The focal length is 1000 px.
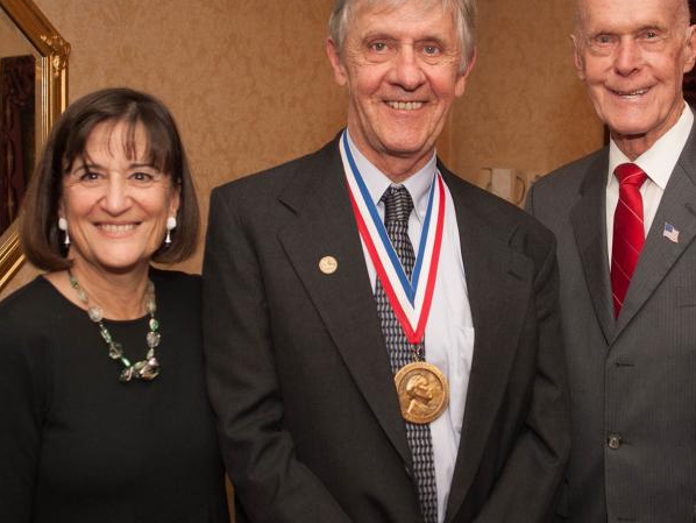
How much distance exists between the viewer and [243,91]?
4.30 m

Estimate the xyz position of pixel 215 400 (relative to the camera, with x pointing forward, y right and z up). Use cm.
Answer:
(171, -22, -23)

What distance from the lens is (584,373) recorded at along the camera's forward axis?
1.94 metres

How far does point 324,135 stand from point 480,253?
2898 mm

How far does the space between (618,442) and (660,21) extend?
2.78 feet

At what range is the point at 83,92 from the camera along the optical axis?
3.67 meters

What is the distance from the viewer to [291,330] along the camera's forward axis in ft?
5.53

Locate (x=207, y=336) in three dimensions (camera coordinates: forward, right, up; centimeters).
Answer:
(175, -24, -13)

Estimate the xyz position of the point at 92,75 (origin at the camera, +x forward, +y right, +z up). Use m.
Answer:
(3.75, -0.94, 0.69)

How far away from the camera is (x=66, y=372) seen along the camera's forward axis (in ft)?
5.48

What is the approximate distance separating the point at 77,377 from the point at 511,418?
0.75 m

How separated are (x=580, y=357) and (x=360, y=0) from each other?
0.80 meters

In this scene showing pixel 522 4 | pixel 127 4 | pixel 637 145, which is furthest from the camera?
pixel 522 4

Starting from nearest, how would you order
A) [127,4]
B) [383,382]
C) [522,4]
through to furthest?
[383,382]
[127,4]
[522,4]

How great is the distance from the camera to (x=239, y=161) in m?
4.30

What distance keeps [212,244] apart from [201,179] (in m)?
2.44

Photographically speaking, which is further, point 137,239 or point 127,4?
point 127,4

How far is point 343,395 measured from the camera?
5.48 ft

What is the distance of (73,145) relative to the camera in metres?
1.74

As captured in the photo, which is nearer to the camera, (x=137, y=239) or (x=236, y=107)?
(x=137, y=239)

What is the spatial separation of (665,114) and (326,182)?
2.36 ft

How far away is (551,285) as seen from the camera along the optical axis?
1.91 meters

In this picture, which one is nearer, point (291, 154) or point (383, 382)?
point (383, 382)
